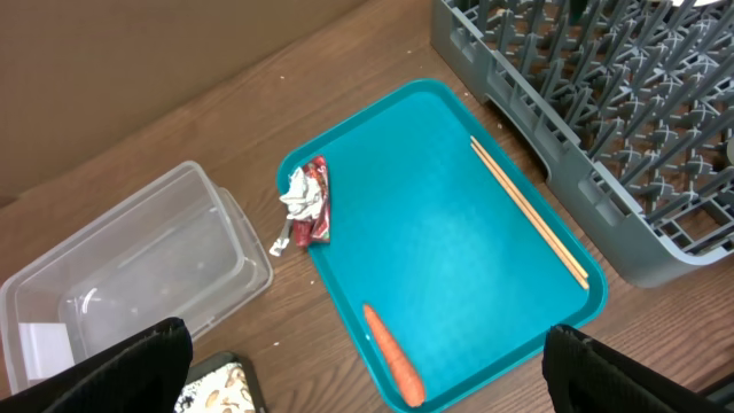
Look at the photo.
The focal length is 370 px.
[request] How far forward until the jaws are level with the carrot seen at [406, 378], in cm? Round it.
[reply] The carrot seen at [406, 378]: 23 cm.
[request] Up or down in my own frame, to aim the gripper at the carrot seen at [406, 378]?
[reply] It's down.
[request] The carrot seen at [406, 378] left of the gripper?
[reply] No.
